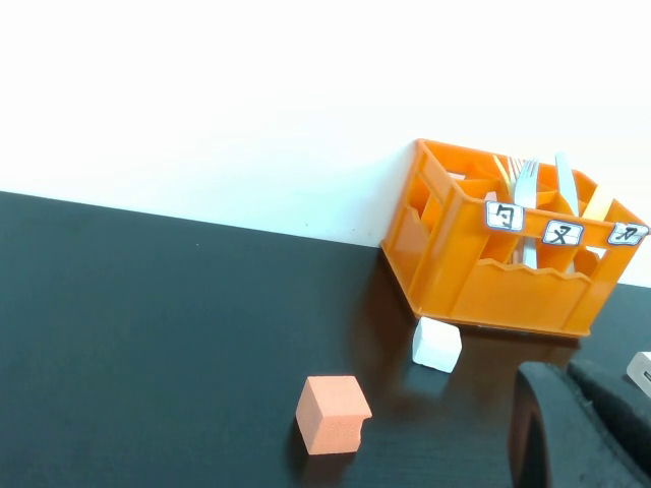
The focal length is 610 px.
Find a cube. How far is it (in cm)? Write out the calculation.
Position in the image: (333, 409)
Edge pixels: (334, 376), (334, 452)
Span in pixels = 452 - 376 = 76 px
Physical span ≈ 5.0 cm
Distance from the camera = focal length × physical span / span in pixels = 610 × 5.0 / 76 = 40.1 cm
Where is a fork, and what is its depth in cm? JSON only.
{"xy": [525, 197], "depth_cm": 57.3}
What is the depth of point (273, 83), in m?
0.578
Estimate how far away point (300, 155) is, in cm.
62.2
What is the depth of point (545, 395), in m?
0.097
